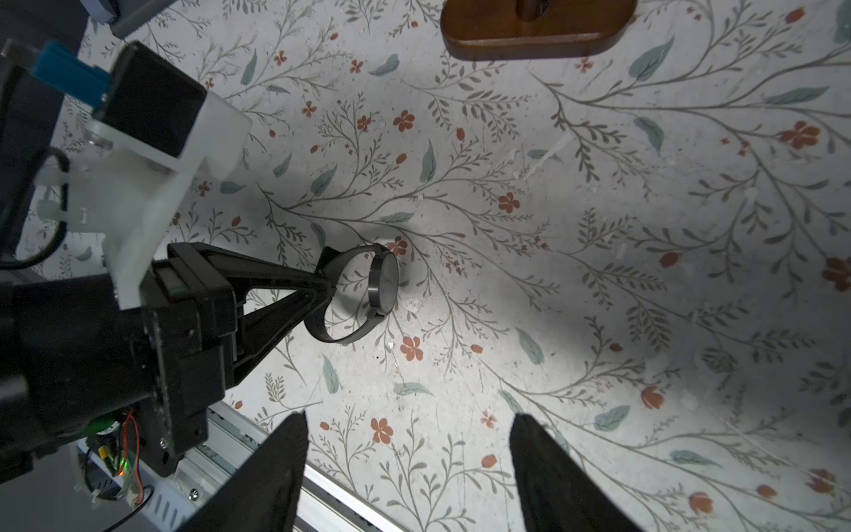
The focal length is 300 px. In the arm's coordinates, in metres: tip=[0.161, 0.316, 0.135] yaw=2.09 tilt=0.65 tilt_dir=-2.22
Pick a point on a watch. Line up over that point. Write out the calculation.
Watch: pixel (384, 285)
Going straight down, the gripper lands at: (463, 358)
Offset right in the picture ≈ -0.047 m
Offset up in the picture ≈ 0.047 m
Picture right, in the arm's axes = (cos(yaw), sin(yaw)) = (cos(2.09), sin(2.09)) = (-0.496, 0.868)
Picture up, in the arm's axes = (-sin(yaw), cos(yaw)) = (-0.868, -0.496)
Move = offset right × picture right + offset up × picture up = -0.047 × (-0.496, 0.868) + 0.047 × (-0.868, -0.496) = (-0.017, -0.064) m
New position = tip + move = (0.161, 0.316) + (-0.017, -0.064) = (0.144, 0.252) m
Length of the move = √((-0.017)² + (-0.064)²) = 0.066 m
Lined up before the move (within 0.02 m)? 0.066 ≥ 0.02, so no
